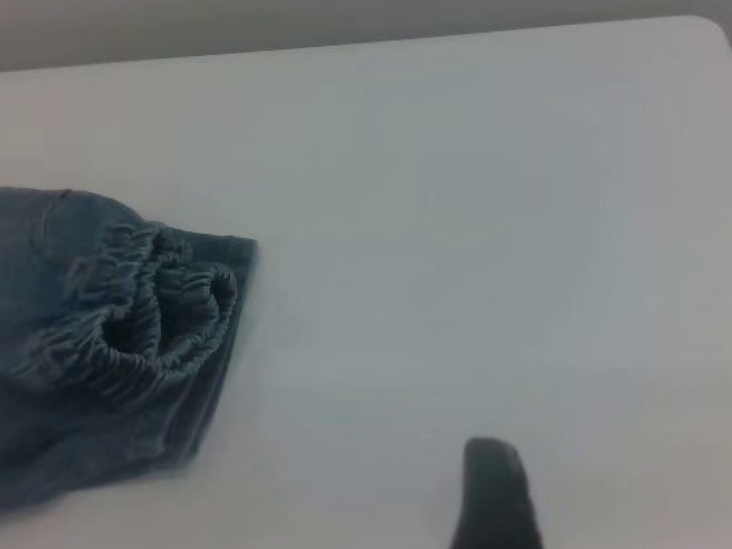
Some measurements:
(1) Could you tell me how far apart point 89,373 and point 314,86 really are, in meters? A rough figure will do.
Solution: Around 0.37 meters.
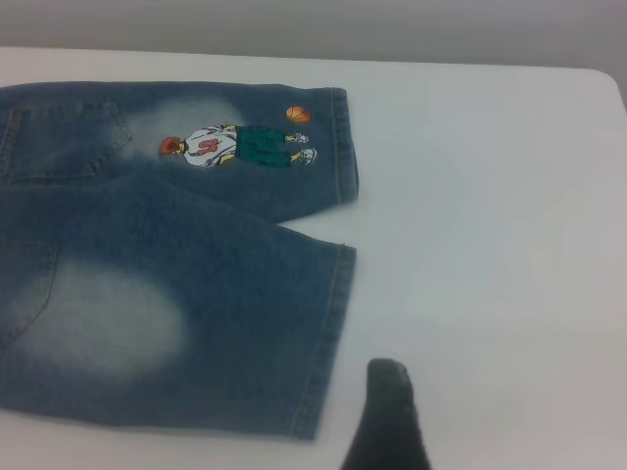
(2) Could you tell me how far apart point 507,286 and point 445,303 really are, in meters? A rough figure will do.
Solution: Around 0.06 meters.
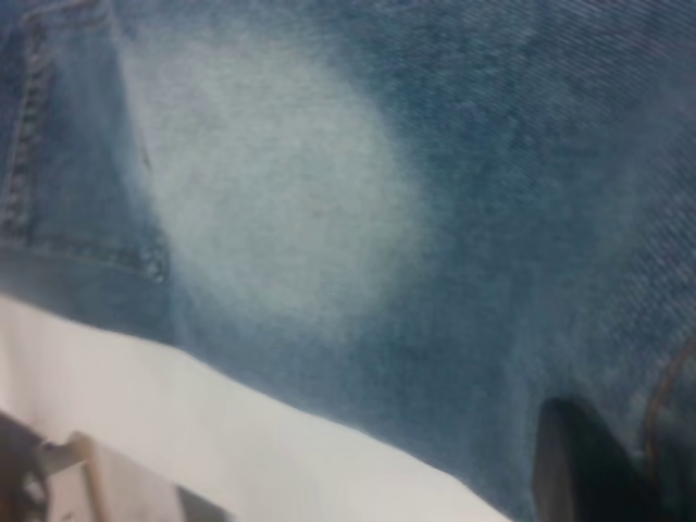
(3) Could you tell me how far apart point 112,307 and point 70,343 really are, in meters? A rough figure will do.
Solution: Around 0.16 meters.
